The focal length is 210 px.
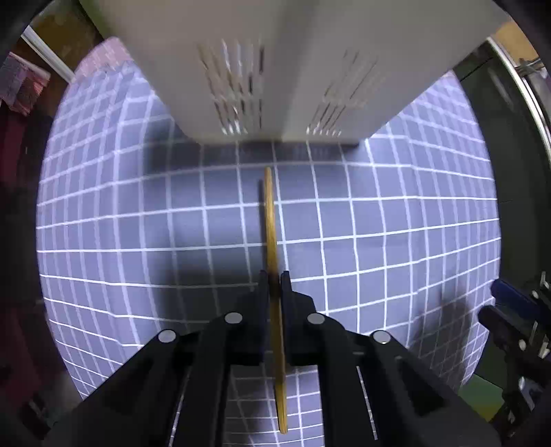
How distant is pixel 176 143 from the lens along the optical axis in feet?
0.45

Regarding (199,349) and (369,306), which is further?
(369,306)

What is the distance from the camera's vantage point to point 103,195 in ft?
0.43

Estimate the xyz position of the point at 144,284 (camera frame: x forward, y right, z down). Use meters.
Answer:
(0.131, -0.094, 0.043)

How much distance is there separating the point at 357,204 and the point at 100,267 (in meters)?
0.21

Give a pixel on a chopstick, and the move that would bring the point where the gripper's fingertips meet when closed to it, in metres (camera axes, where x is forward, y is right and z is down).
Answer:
[274,241], offset (0.001, 0.001, -0.025)

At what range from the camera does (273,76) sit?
0.07 metres

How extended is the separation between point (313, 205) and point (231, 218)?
5.5cm

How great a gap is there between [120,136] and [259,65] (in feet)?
0.47

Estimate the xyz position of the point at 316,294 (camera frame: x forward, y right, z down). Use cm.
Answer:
(13.9, 3.0, 4.7)

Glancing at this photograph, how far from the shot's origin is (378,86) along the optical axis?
7.1 centimetres

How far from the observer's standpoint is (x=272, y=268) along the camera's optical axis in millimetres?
130

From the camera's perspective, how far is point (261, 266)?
137 millimetres

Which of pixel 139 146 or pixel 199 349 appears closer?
pixel 199 349

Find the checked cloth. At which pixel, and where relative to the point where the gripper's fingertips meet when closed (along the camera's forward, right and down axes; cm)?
(138, 224), offset (0.2, -9.9, -3.6)

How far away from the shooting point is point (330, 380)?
0.156 ft

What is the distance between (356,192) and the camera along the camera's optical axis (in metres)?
0.14

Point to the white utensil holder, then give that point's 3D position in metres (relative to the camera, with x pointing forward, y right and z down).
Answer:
[293,69], at (0.066, 0.008, -0.061)

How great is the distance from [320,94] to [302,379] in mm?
190
